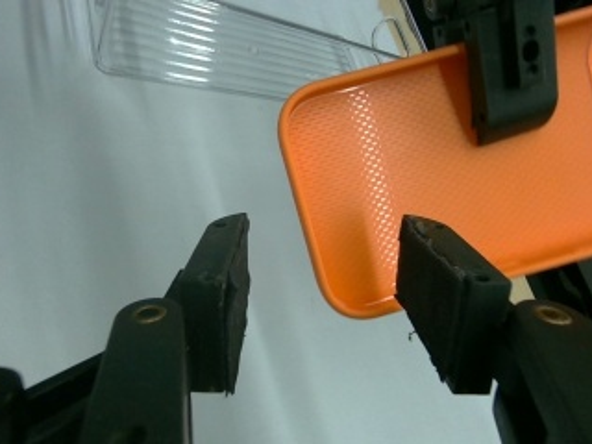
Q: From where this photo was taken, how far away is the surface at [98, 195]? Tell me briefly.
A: Measured from the camera, the surface at [98, 195] is 21.9 cm away.
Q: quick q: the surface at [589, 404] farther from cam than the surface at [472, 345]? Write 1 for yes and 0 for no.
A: 0
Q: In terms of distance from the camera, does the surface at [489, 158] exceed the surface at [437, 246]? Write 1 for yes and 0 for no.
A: 1
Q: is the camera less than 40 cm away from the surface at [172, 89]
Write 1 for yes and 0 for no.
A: 1
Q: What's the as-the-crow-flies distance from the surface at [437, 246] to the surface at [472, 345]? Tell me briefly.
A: The 3D distance between the surface at [437, 246] and the surface at [472, 345] comes to 1.9 cm.
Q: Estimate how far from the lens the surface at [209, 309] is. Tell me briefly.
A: From where the picture was taken, the surface at [209, 309] is about 7.0 cm away.
